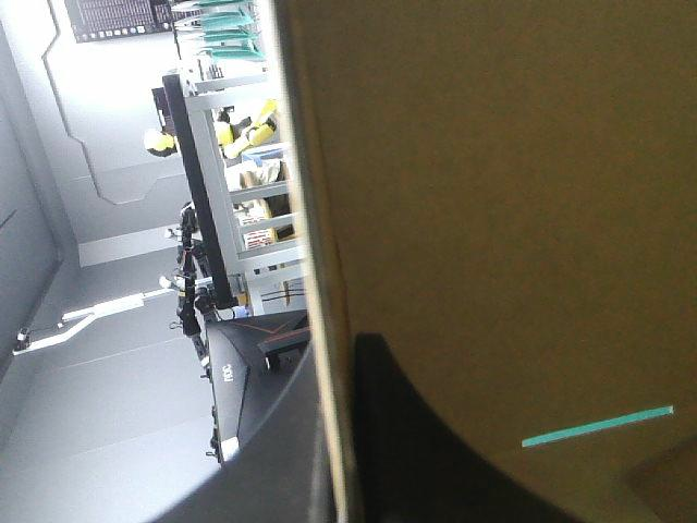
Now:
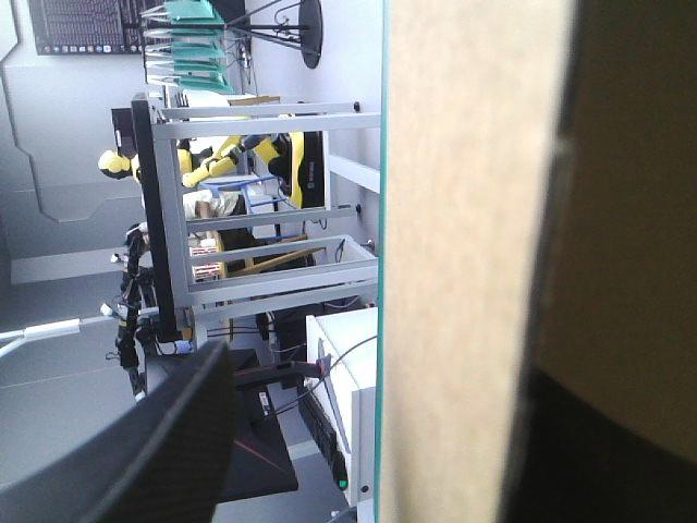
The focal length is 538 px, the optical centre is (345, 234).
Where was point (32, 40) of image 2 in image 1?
[69, 30]
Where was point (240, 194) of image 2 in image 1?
[281, 161]
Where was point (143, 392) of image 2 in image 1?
[207, 357]
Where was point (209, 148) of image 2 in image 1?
[248, 118]
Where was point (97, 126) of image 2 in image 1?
[141, 108]
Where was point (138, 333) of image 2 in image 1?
[197, 302]
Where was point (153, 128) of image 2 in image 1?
[186, 101]
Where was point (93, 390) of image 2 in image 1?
[165, 359]
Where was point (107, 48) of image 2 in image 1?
[140, 29]
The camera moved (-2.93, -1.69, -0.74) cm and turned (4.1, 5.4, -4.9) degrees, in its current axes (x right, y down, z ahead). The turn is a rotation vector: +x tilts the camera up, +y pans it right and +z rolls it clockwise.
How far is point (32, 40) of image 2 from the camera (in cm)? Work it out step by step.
In image 1: (69, 30)
Lens distortion: small
Corrected for the turn = (69, 30) rotated by (-4.1, -5.4, 4.9) degrees = (28, 38)
Disparity in x = 28 - 32 = -4 px, too small to triangulate
Estimated depth ~ 445.6 cm
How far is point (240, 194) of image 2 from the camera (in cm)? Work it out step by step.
In image 1: (281, 161)
Lens distortion: small
Corrected for the turn = (281, 161) rotated by (-4.1, -5.4, 4.9) degrees = (234, 192)
Disparity in x = 234 - 240 = -6 px, too small to triangulate
Estimated depth ~ 367.7 cm
